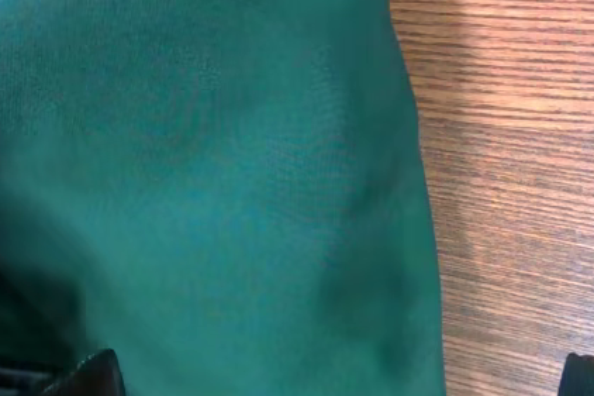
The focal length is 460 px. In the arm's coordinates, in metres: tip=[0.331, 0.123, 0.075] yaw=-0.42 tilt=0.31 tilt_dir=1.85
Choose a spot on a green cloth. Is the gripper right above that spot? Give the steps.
Green cloth: pixel (163, 130)
Where the gripper would land: (399, 253)
Offset right in the image ~ -0.098 m
Offset up in the image ~ 0.047 m
Image right, in the arm's axes = (cos(yaw), sin(yaw)) = (cos(-0.42), sin(-0.42)) = (0.913, -0.408)
Image up, in the arm's axes = (-sin(yaw), cos(yaw)) = (0.408, 0.913)
Move = offset right * image right + offset up * image up = -0.098 * (0.913, -0.408) + 0.047 * (0.408, 0.913) = (-0.070, 0.083) m
Goal = tip + move = (0.331, 0.123) + (-0.070, 0.083) = (0.261, 0.206) m
Length of the move = sqrt((-0.070)**2 + 0.083**2) = 0.109 m
Lined up (within 0.02 m)? 0.109 >= 0.02, so no
